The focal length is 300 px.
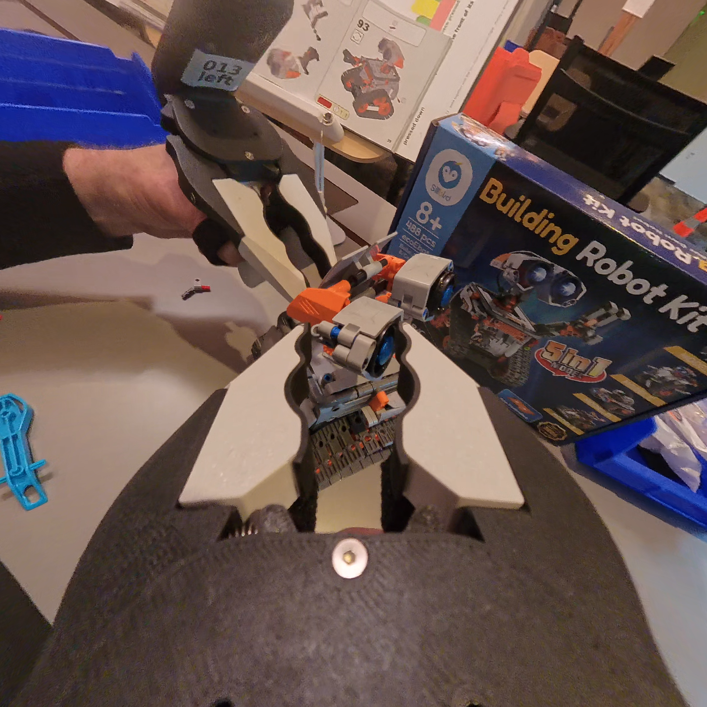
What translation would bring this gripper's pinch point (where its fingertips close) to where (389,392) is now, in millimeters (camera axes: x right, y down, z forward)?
(27, 44, 70)

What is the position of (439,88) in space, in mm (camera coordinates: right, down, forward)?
(92, -282, 316)

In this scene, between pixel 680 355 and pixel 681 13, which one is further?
pixel 681 13

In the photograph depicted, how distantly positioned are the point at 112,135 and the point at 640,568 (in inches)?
30.39

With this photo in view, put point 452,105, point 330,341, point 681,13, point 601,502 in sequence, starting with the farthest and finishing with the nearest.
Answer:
point 681,13 > point 601,502 > point 452,105 > point 330,341

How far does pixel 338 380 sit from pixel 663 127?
1.234m

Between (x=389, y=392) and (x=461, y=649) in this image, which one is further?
(x=389, y=392)

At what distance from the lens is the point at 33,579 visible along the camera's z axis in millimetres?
195

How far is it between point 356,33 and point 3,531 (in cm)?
53.7

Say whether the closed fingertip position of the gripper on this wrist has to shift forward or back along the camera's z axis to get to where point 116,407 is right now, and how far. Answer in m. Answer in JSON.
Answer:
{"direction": "forward", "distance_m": 0.114}

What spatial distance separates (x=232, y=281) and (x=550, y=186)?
35.0 cm

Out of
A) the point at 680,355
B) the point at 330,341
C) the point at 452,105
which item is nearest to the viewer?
the point at 330,341

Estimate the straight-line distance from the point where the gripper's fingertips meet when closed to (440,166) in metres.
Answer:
0.213

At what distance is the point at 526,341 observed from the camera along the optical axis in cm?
31.7

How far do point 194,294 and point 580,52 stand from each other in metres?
1.249

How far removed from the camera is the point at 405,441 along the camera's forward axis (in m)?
0.075

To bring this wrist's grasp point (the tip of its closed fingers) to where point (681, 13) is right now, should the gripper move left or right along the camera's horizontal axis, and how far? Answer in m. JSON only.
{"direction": "right", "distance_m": 4.175}

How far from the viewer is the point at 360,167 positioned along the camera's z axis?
220.6 centimetres

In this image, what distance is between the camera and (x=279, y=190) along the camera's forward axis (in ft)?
0.695

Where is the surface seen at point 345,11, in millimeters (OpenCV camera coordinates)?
(-8, -363, 315)

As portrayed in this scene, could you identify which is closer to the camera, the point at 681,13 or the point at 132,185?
the point at 132,185

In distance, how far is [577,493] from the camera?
0.209ft

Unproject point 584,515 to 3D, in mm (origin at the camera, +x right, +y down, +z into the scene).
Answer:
(47, 33, 60)

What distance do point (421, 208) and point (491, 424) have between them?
284 millimetres

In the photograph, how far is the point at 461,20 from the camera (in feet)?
1.014

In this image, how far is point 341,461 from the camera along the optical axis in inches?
9.26

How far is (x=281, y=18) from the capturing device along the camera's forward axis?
0.157 m
